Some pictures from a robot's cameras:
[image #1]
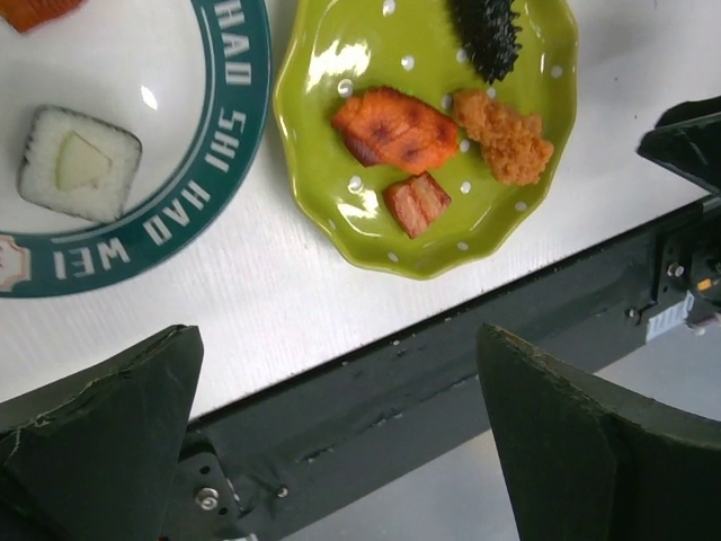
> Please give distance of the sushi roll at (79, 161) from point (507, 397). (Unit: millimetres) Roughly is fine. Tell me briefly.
Straight line: 183mm.
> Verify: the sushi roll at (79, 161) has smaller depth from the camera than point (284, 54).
Yes.
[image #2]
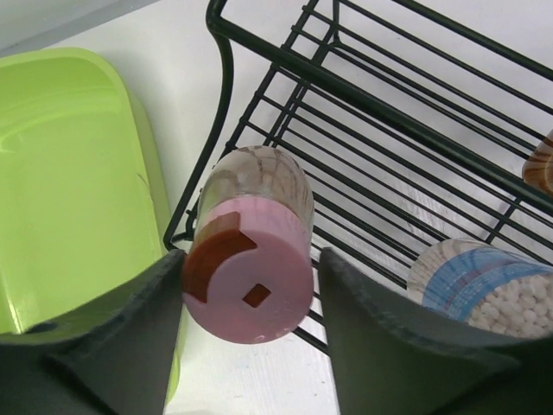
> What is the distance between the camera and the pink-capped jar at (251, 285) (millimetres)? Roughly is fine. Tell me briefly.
That's 124mm.
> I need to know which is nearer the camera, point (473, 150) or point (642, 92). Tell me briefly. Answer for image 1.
Point (473, 150).
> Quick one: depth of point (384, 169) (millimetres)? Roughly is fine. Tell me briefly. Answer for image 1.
Somewhere near 281mm.
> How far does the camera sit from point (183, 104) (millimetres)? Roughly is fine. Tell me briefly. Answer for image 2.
It's about 386mm away.
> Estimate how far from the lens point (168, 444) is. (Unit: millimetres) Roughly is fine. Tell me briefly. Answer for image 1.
Somewhere near 119mm.
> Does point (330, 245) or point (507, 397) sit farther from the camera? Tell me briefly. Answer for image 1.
I'd go with point (330, 245).
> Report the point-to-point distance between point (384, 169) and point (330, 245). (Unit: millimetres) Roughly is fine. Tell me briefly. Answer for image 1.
I'd say 54mm.
